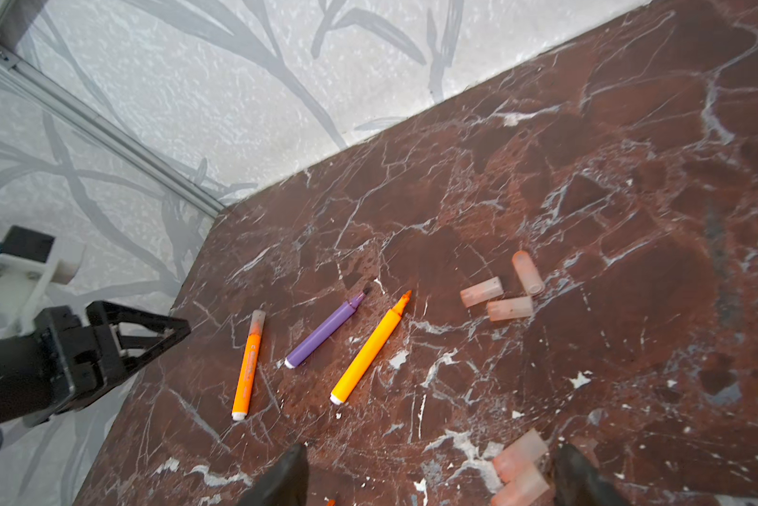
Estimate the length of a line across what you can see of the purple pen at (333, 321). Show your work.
Actual size ≈ 12.4 cm
Edge pixels: (286, 366), (369, 288)
Apparent size = √((369 − 286)² + (366 − 288)²) = 114 px
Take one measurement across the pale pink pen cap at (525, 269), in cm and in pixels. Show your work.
Actual size ≈ 3.8 cm
Edge pixels: (517, 252), (537, 293)
Apparent size = √((537 − 517)² + (293 − 252)²) = 46 px
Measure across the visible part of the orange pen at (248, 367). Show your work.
Actual size ≈ 13.3 cm
Edge pixels: (238, 420), (260, 310)
Apparent size = √((260 − 238)² + (420 − 310)²) = 112 px
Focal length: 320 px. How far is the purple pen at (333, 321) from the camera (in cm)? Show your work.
Depth = focal length × actual size / apparent size = 320 × 12.4 / 114 = 34.8 cm
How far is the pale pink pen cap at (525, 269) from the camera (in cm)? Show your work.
Depth = focal length × actual size / apparent size = 320 × 3.8 / 46 = 26.4 cm
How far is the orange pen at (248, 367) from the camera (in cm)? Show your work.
Depth = focal length × actual size / apparent size = 320 × 13.3 / 112 = 38.0 cm
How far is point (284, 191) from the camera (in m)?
0.61
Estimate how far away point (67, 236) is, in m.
0.56
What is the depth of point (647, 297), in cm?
22.9
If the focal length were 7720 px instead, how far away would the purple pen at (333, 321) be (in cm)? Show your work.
Depth = focal length × actual size / apparent size = 7720 × 12.4 / 114 = 839.7 cm
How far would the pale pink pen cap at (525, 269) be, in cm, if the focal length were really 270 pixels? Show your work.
Depth = focal length × actual size / apparent size = 270 × 3.8 / 46 = 22.3 cm
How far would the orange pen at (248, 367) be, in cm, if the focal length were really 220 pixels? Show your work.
Depth = focal length × actual size / apparent size = 220 × 13.3 / 112 = 26.1 cm
